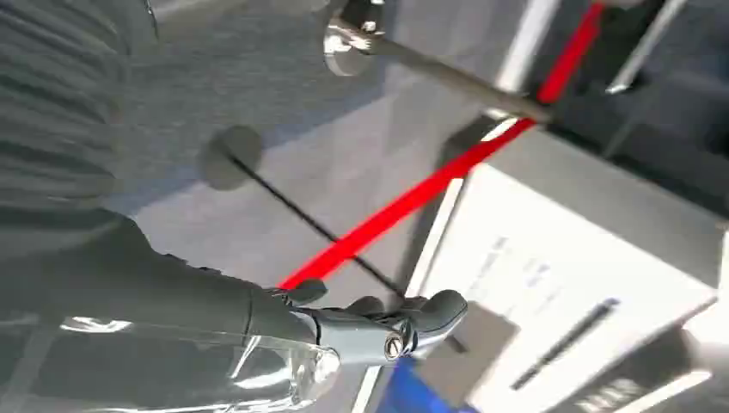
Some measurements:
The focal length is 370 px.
### When you look at this photo, can you tell me which of the two, the surface at (320, 114) or the surface at (274, 64), is positioned farther away from the camera that took it?
the surface at (320, 114)

### How far does the surface at (270, 88) lie from the point of view of this shot in meters?
1.51 metres

### need distance the surface at (274, 64) to the surface at (326, 105)
Give it in meters.
0.41 metres

### Length of the straight line joining the surface at (320, 114) and the surface at (270, 88) in meters?
0.37 metres

### Camera-to-surface at (327, 68) range in meters?
1.71 metres

### Distance between the surface at (279, 107) and the surface at (327, 68) please
Give it in meters.
0.30 metres

